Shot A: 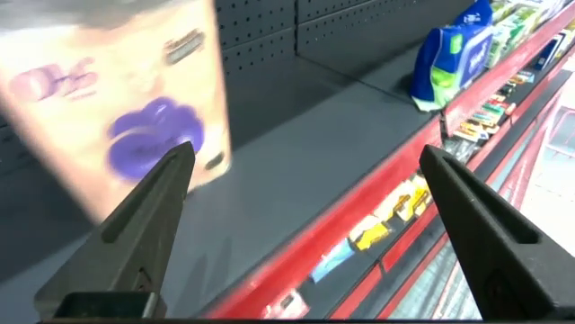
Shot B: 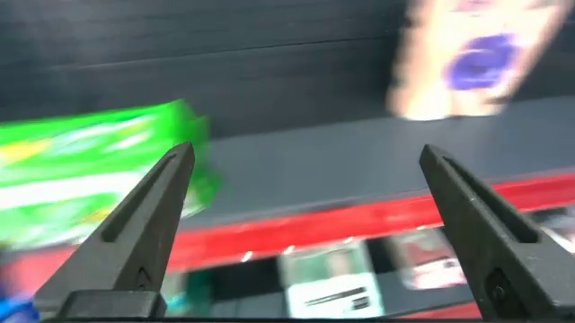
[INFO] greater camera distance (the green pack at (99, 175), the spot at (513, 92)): the spot at (513, 92)
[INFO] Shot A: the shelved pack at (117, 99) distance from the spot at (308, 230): 18.6 cm
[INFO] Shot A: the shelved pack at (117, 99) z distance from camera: 20.1 cm
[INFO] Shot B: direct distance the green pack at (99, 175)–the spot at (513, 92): 50.8 cm
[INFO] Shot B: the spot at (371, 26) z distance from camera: 47.1 cm
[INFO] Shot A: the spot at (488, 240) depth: 8.4 cm
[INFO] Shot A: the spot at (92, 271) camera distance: 7.1 cm
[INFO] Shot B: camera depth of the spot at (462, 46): 31.8 cm
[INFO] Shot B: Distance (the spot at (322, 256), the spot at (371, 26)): 50.8 cm
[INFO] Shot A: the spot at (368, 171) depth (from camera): 32.1 cm
